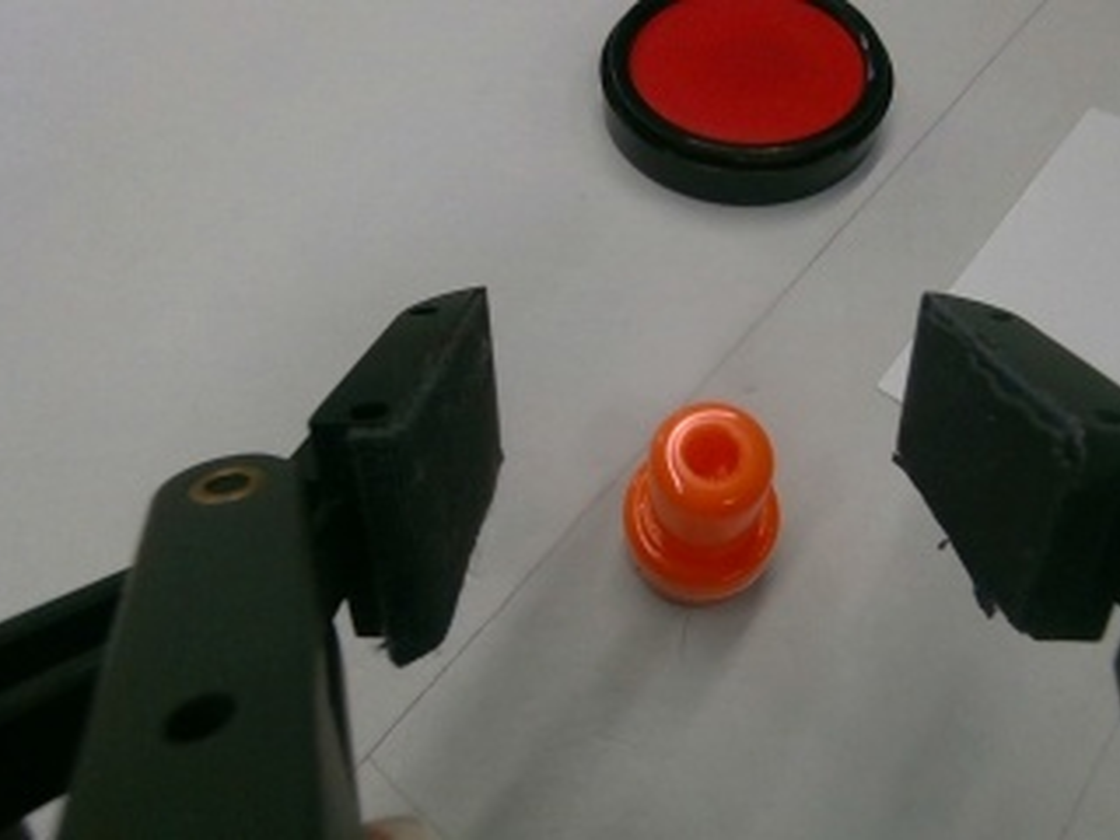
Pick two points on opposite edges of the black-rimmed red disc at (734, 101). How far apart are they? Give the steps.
Physical size ≈ 6.5 cm
Edges: (607, 101), (890, 101)
Size in pixels = 890 − 607 = 283 px
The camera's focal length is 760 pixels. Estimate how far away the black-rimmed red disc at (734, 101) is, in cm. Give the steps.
Depth = focal length × physical size / size in pixels = 760 × 6.5 / 283 = 17.5 cm
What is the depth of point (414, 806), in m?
0.117
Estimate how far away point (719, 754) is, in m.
0.121
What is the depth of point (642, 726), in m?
0.123
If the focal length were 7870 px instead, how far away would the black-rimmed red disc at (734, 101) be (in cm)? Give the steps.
Depth = focal length × physical size / size in pixels = 7870 × 6.5 / 283 = 180.8 cm
